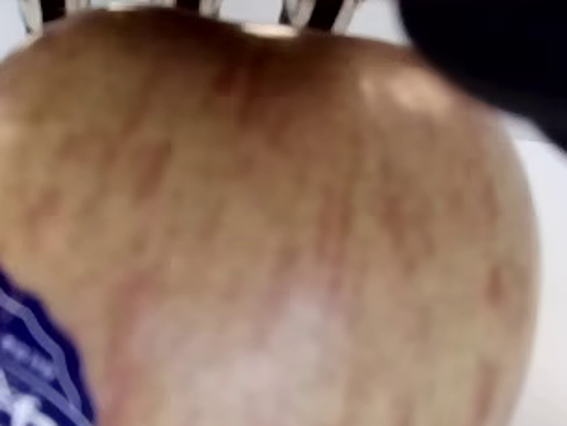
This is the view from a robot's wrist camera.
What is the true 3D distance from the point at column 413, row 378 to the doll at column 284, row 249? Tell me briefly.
I don't see the doll anywhere in the frame.
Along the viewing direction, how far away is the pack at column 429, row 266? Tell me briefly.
No pack in view, so I can't say.
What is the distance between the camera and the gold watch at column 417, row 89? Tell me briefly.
I don't see any gold watch in this image.
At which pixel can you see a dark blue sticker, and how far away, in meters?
column 0, row 384, 0.066 m
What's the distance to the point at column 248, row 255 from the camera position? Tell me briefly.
The point at column 248, row 255 has a depth from the camera of 0.066 m.
